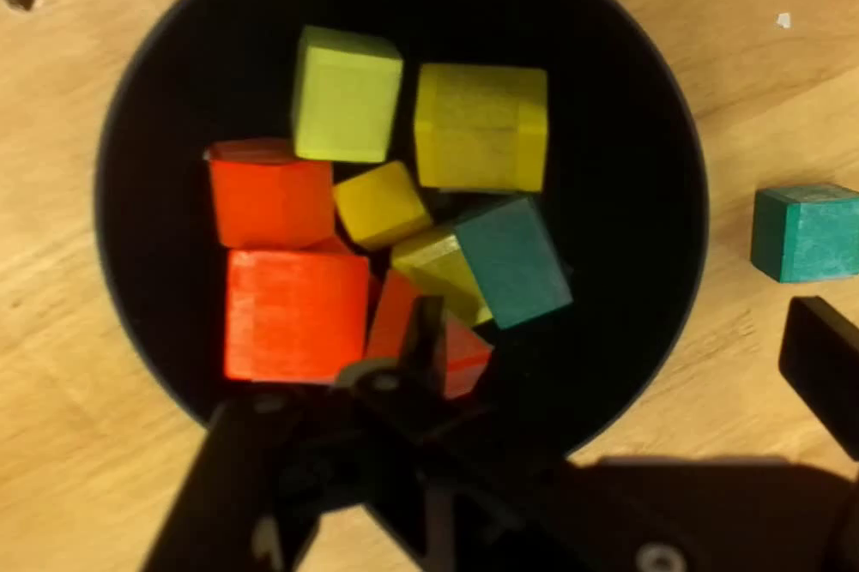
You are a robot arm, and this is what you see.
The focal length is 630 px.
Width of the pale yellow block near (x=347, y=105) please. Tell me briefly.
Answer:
About 2.9 cm.
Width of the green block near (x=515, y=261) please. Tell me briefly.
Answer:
About 2.8 cm.
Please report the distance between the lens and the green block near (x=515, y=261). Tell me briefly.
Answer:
20.7 cm or so.
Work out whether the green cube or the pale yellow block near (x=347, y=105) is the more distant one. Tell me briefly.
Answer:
The green cube, by depth.
